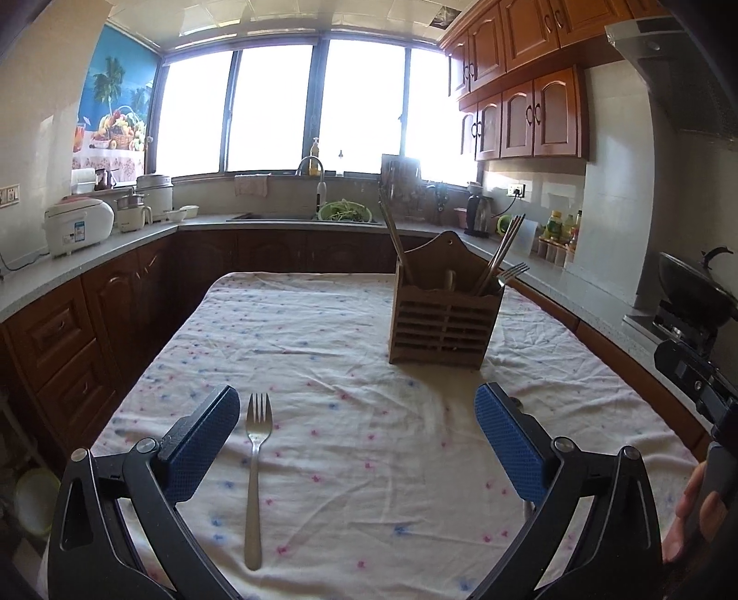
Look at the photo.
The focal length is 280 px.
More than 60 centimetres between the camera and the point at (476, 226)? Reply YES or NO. YES
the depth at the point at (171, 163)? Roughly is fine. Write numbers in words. One hundred seventy-one centimetres
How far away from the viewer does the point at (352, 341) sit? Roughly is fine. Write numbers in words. Forty-four centimetres
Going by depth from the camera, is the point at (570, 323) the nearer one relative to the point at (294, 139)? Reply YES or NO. YES
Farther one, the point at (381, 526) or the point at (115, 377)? The point at (115, 377)
